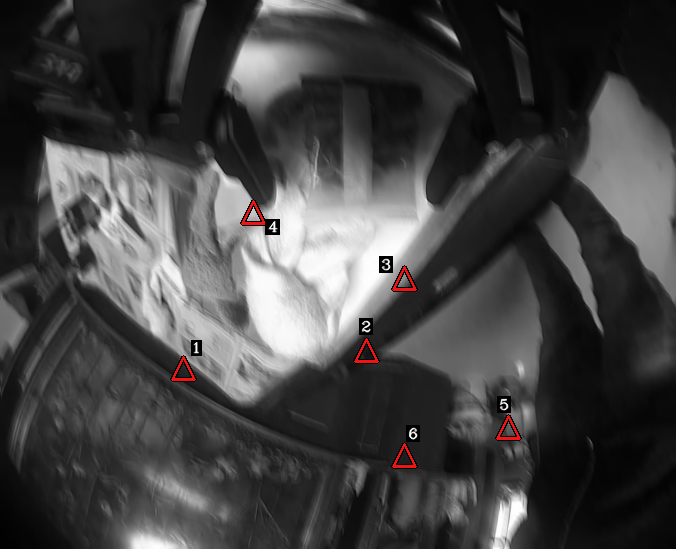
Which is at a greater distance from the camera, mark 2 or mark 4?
mark 2
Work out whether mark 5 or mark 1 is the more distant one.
mark 5
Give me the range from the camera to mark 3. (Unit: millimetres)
about 167 millimetres
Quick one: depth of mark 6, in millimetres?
about 1158 millimetres
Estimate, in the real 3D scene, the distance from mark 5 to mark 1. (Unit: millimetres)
about 3055 millimetres
